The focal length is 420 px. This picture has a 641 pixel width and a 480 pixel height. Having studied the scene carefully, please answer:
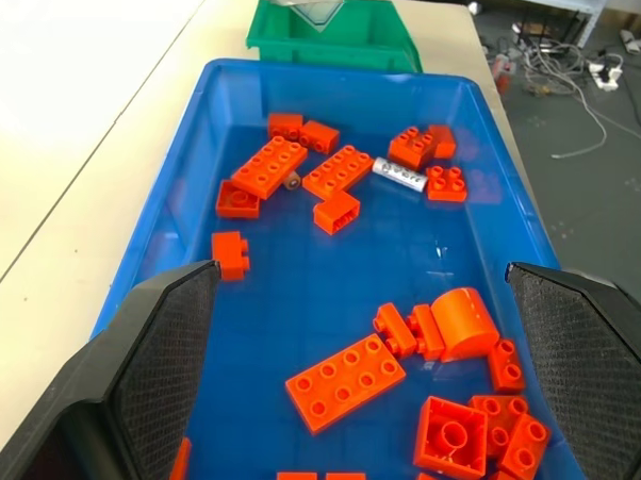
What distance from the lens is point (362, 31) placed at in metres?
0.45

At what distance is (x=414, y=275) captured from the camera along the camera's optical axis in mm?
277

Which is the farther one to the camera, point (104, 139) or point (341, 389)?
point (104, 139)

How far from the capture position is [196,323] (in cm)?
8.6

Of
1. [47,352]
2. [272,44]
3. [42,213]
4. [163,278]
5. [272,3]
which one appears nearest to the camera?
[163,278]

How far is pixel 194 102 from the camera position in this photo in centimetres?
29.7

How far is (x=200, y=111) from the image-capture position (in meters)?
0.30

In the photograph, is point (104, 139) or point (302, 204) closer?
point (302, 204)

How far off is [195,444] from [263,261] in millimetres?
115

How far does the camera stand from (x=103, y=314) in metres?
0.19

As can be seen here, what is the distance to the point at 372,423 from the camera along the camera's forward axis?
214 mm

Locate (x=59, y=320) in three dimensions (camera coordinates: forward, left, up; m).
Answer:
(0.247, 0.155, -0.048)

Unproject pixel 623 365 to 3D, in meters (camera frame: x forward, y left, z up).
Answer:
(0.063, -0.047, -0.020)

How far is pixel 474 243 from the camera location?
0.29 metres

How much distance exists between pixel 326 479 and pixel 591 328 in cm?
15.4

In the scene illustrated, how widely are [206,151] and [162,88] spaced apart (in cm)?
14.7

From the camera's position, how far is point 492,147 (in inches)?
11.57

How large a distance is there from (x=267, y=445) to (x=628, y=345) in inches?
7.13

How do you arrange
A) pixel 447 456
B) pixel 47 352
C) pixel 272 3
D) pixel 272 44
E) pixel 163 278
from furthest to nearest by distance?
pixel 272 3 > pixel 272 44 > pixel 47 352 > pixel 447 456 > pixel 163 278

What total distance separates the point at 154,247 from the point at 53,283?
0.09m

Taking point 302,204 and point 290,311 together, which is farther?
point 302,204

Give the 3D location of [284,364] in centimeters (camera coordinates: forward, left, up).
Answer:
(23.1, 2.0, -7.0)

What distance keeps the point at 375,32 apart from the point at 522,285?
0.42m
